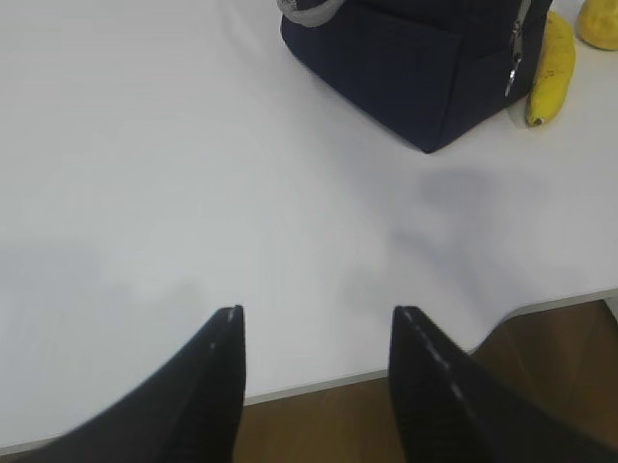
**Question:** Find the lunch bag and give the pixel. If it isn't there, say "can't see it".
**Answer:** column 416, row 67

